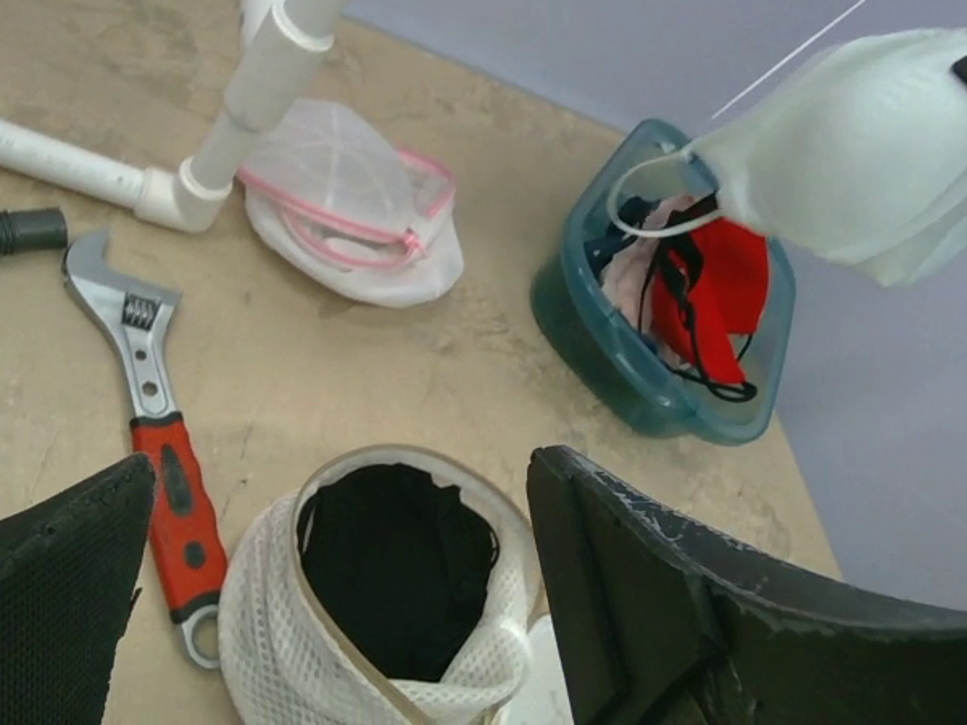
Figure out the distance from the fingertips to the black garment @ (395,543). A rough figure will do.
=> 0.24 m.
If we only count the gripper's forward direction, how far is the red-handled wrench @ (129,305) from the fingertips? A rough figure will do.
=> 0.20 m.
need to line the fingers up with the red-handled wrench @ (129,305), which way, left or right?
=> Left.
